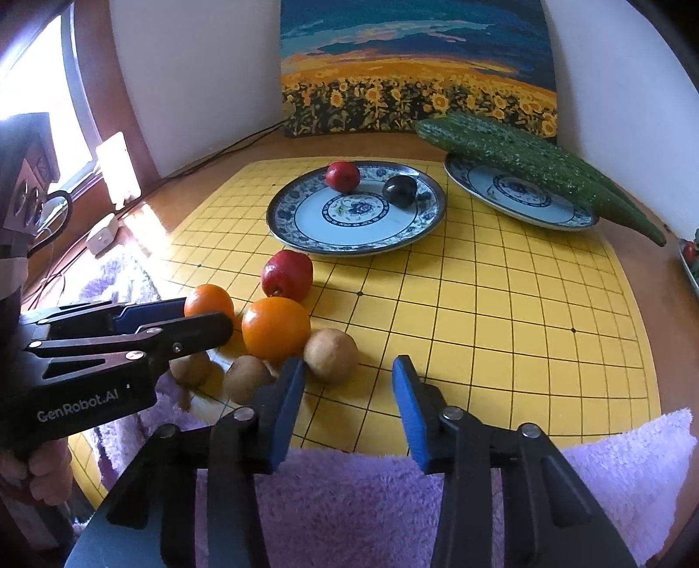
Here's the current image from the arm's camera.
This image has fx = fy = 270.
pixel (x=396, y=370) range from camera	11 centimeters.
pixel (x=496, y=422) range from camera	10 centimeters.
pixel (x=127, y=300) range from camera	17 centimeters.
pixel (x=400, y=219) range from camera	20 centimeters.
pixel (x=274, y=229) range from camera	19 centimeters.
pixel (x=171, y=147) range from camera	41 centimeters.
